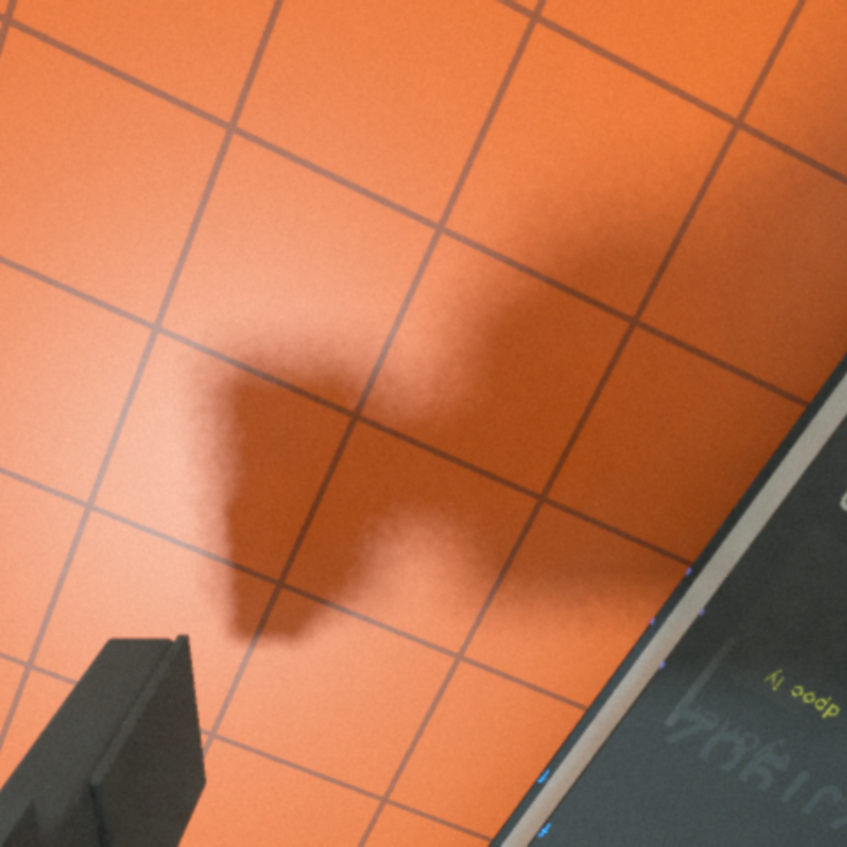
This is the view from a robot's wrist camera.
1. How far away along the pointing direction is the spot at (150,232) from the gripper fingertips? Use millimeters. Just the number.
24
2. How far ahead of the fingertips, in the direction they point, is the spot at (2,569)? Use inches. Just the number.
0.9
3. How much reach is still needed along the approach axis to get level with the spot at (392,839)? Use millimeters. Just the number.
22
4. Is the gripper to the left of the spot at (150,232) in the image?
Nope
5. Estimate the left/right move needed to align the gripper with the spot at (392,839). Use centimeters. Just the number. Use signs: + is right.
-2.9
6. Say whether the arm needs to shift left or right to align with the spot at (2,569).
left
